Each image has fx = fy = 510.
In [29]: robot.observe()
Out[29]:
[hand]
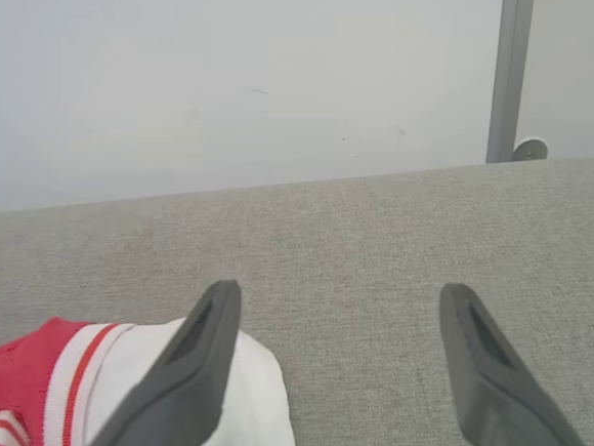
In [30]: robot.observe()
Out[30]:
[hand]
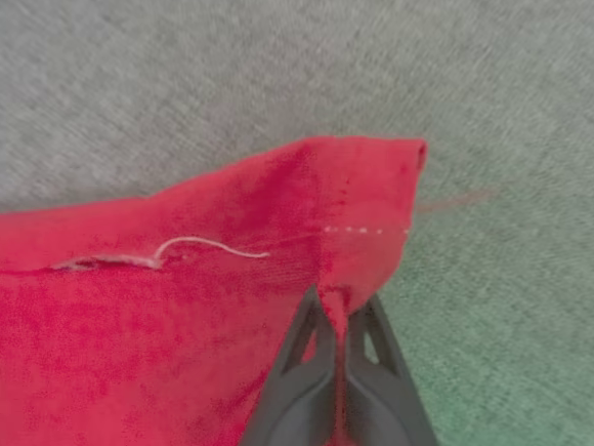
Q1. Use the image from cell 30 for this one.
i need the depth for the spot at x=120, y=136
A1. 11.2 centimetres

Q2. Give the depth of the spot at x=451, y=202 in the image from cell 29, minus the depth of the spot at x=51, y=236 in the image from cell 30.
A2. 23.7 centimetres

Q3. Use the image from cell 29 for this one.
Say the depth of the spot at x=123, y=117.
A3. 54.0 centimetres

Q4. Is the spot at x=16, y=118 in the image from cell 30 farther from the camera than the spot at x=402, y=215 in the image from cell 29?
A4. nope

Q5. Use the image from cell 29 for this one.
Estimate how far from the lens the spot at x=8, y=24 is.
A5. 48.8 centimetres

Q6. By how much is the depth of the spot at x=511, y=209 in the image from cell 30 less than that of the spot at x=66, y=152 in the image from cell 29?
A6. 45.2 centimetres

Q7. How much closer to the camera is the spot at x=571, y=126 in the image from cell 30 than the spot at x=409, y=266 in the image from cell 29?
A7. 18.1 centimetres

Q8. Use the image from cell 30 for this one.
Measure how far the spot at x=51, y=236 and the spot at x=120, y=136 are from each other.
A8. 2.5 centimetres

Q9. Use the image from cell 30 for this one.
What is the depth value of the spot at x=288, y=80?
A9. 11.4 centimetres

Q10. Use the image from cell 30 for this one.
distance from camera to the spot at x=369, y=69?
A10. 11.4 centimetres

